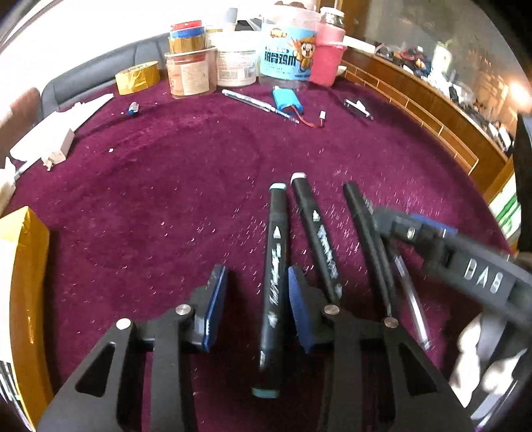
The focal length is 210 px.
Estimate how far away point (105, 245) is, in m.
0.133
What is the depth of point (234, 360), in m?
0.099
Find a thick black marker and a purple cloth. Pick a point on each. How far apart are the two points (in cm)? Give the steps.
Thick black marker: at (318, 237), depth ≈ 13.1 cm
Purple cloth: at (141, 221), depth ≈ 14.9 cm
Offset in the image plane ≈ 13.5 cm
Depth offset = 14.9 − 13.1 = 1.8 cm
Total distance = √(offset in the image plane² + depth offset²) = √(13.5² + 1.8²) = 13.6 cm
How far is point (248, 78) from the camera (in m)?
0.307
